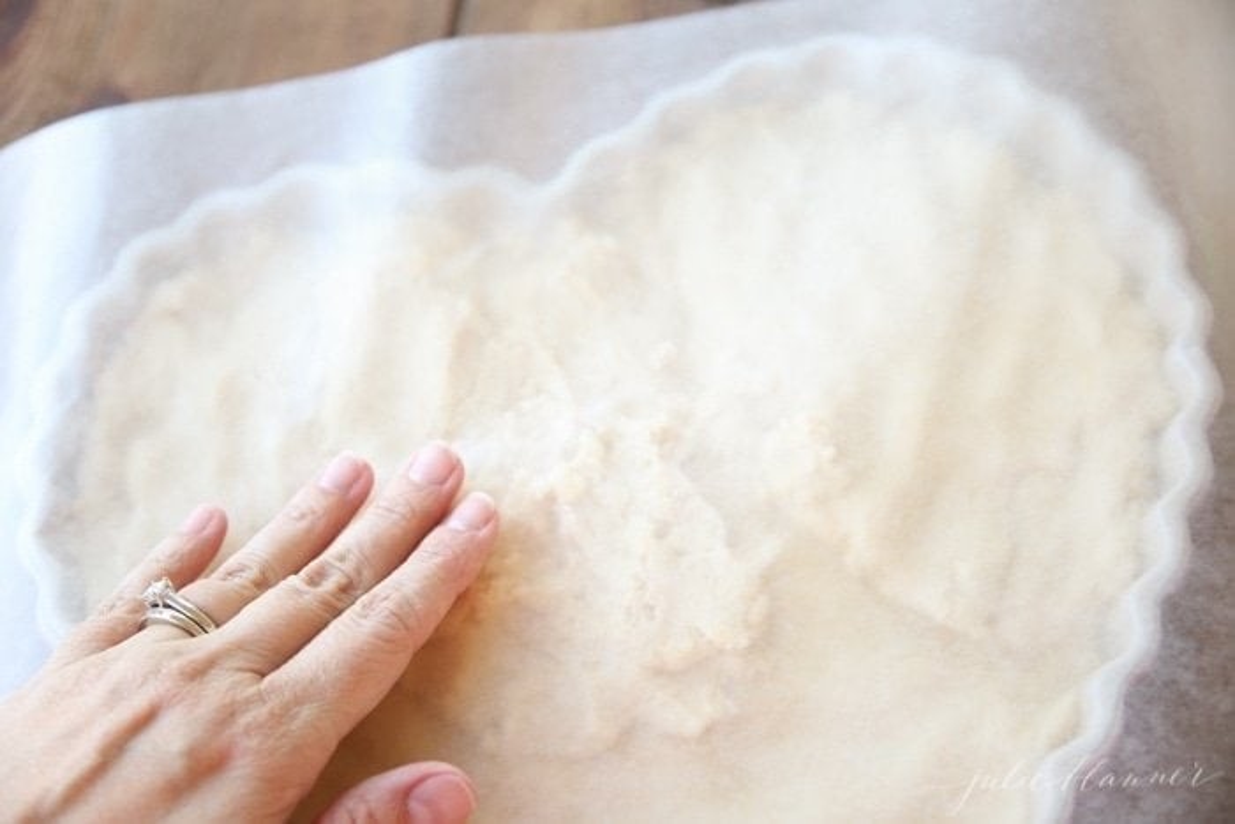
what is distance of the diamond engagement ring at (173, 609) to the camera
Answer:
0.443 m
